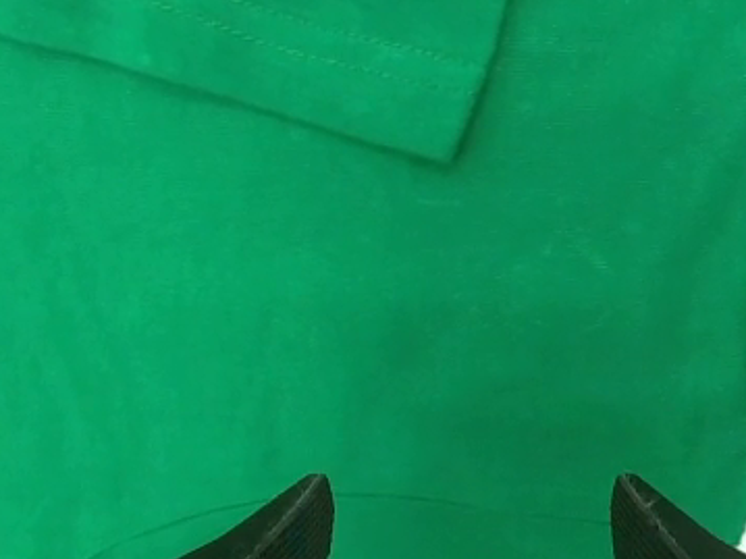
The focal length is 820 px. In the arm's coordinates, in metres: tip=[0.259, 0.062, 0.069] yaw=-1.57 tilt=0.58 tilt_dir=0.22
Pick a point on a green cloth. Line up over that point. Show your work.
Green cloth: at (414, 190)
Going straight down, the gripper lands at: (504, 395)
Offset right in the picture ~ -0.022 m
Offset up in the picture ~ 0.049 m
Picture right, in the arm's axes = (cos(yaw), sin(yaw)) = (cos(-1.57), sin(-1.57)) = (0.001, -1.000)
Picture up, in the arm's axes = (-sin(yaw), cos(yaw)) = (1.000, 0.001)
Move = offset right * picture right + offset up * picture up = -0.022 * (0.001, -1.000) + 0.049 * (1.000, 0.001) = (0.049, 0.022) m
New position = tip + move = (0.259, 0.062) + (0.049, 0.022) = (0.308, 0.084) m
Distance to move = sqrt(0.049**2 + 0.022**2) = 0.054 m
Lined up to begin with (within 0.02 m)? 0.054 >= 0.02, so no
